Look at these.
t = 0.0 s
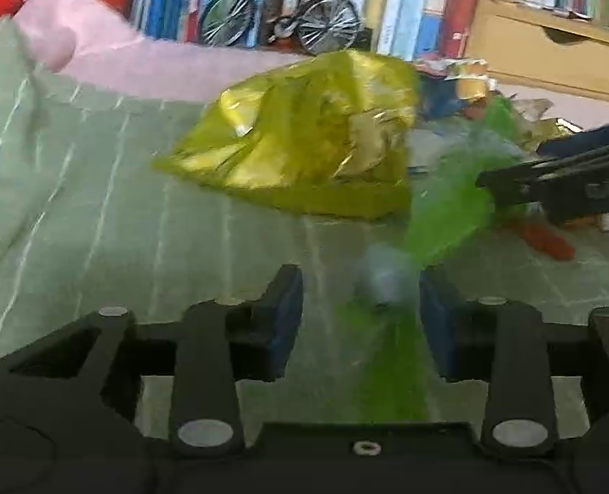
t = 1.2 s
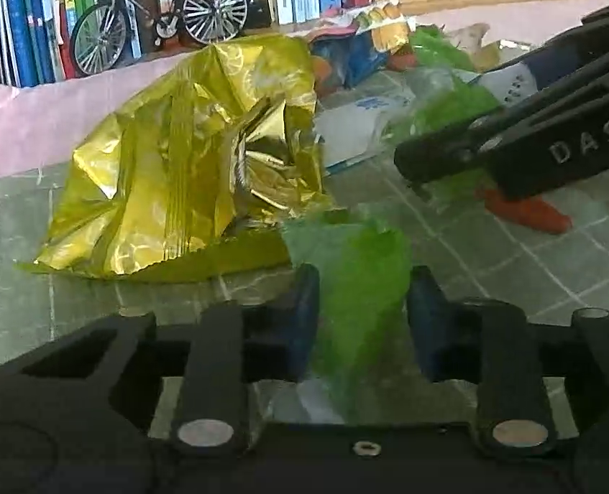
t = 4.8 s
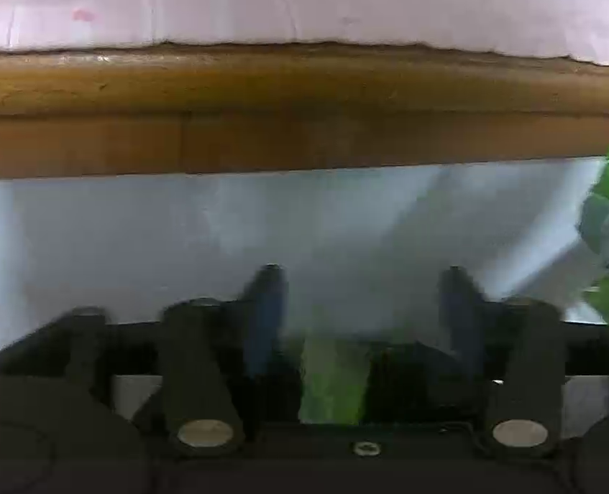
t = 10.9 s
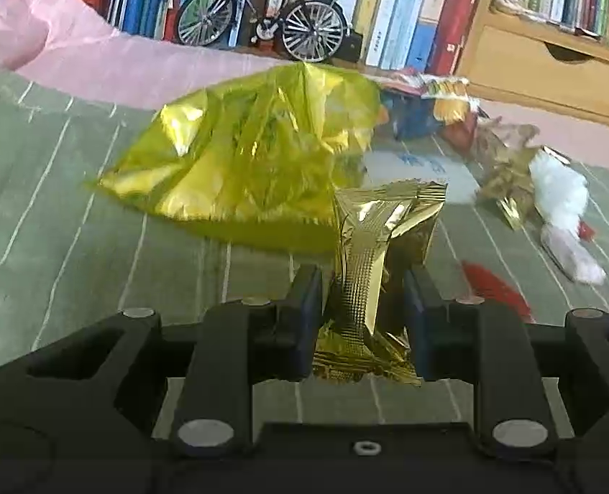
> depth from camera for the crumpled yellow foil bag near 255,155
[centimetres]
26.5cm
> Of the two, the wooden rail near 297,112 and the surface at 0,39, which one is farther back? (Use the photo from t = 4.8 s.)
the wooden rail near 297,112
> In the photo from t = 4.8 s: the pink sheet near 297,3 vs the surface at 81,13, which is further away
the pink sheet near 297,3
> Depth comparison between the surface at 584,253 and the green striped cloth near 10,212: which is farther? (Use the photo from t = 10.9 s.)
the surface at 584,253
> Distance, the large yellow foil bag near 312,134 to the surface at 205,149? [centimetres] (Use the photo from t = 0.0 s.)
5.9cm
